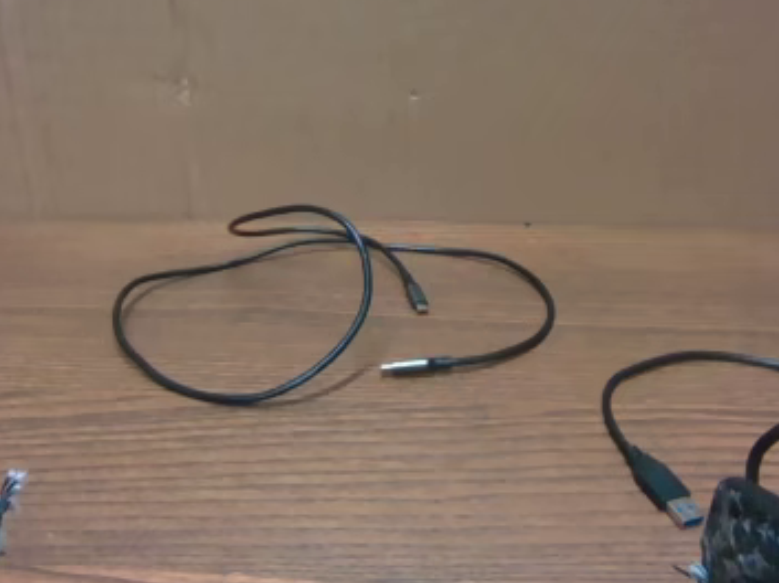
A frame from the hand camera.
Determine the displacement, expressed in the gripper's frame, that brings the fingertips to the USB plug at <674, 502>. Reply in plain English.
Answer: It's 15 centimeters right, 17 centimeters down and 18 centimeters forward in the gripper's frame.
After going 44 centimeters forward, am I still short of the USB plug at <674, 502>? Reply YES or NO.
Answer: NO
